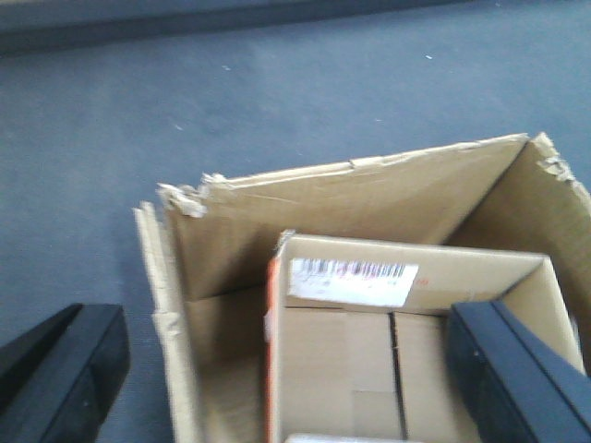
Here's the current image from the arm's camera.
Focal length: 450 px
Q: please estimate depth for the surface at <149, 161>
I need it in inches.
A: 23.9
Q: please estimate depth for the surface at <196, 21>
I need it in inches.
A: 25.8
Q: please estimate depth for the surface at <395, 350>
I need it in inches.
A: 16.4
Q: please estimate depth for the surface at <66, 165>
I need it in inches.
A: 22.6
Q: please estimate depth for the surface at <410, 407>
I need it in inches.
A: 15.9
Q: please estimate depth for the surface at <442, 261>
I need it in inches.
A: 14.0
